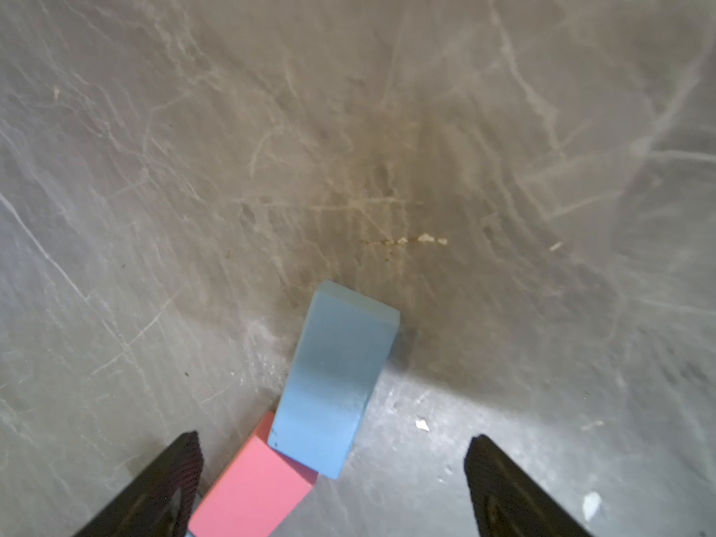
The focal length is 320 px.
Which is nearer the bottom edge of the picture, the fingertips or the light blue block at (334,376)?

The fingertips are closer to the bottom edge than the light blue block at (334,376).

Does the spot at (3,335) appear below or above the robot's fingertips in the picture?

In the picture, the spot at (3,335) is above the robot's fingertips.

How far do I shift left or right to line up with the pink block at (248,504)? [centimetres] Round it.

I'd say 3 cm to the left.

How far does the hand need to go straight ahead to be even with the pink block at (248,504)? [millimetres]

Roughly 11 mm.

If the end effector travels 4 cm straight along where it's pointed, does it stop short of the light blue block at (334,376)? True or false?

False

